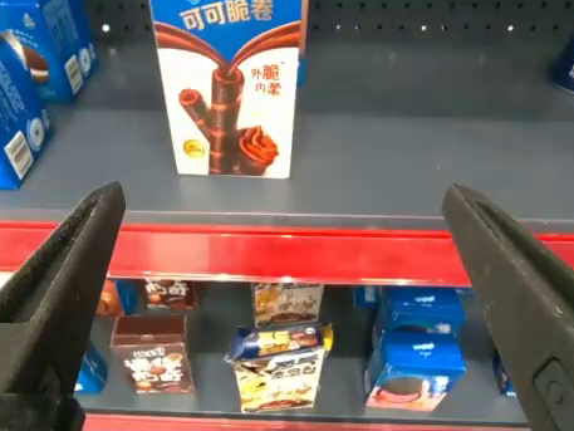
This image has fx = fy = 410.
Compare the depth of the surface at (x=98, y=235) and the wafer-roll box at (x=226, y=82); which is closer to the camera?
surface at (x=98, y=235)

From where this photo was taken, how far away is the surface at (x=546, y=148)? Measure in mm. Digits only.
316

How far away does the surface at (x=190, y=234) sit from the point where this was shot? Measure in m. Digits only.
0.25

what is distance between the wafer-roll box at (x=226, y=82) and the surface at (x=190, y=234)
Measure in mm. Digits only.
95

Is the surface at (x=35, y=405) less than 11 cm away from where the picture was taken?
Yep.

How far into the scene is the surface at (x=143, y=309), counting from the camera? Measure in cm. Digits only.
62

